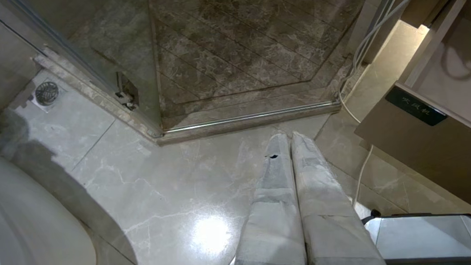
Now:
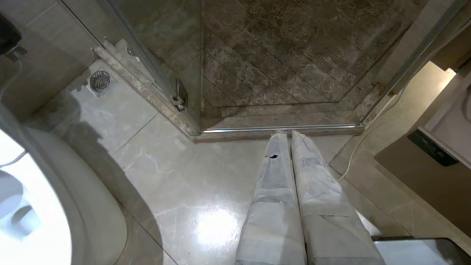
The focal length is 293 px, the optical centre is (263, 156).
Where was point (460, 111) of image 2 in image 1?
[440, 67]
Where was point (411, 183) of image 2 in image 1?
[399, 153]
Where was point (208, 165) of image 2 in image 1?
[177, 168]
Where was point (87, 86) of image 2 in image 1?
[33, 101]
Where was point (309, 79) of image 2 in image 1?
[276, 60]
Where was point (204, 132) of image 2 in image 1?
[168, 132]
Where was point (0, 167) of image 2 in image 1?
out of view
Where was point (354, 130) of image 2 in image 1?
[331, 107]
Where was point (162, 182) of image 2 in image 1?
[129, 193]
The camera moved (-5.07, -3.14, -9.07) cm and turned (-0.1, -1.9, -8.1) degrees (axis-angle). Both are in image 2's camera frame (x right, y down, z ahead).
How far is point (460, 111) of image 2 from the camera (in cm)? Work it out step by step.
Same point in image 1: (440, 67)
Lens distortion: small
Corrected for the turn = (440, 67) rotated by (0.1, 1.9, 8.1) degrees = (465, 92)
Shift in y = 92 - 111 = -19 px
Pixels from centre = 92 - 156 = -64 px
Depth = (focal length * move down - pixels from centre * move ahead) / shift = (293 * (-3.14) - (-64) * (-9.07)) / (-19) = (-920.02 - 580.48) / (-19) = -1500.5 / (-19) = 79.0 cm
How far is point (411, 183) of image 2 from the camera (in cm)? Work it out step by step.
Same point in image 1: (399, 153)
Lens distortion: small
Corrected for the turn = (399, 153) rotated by (0.1, 1.9, 8.1) degrees = (410, 173)
Shift in y = 173 - 183 = -10 px
Pixels from centre = 173 - 156 = 17 px
Depth = (focal length * move down - pixels from centre * move ahead) / shift = (293 * (-3.14) - 17 * (-9.07)) / (-10) = (-920.02 - (-154.19)) / (-10) = -765.83 / (-10) = 76.6 cm
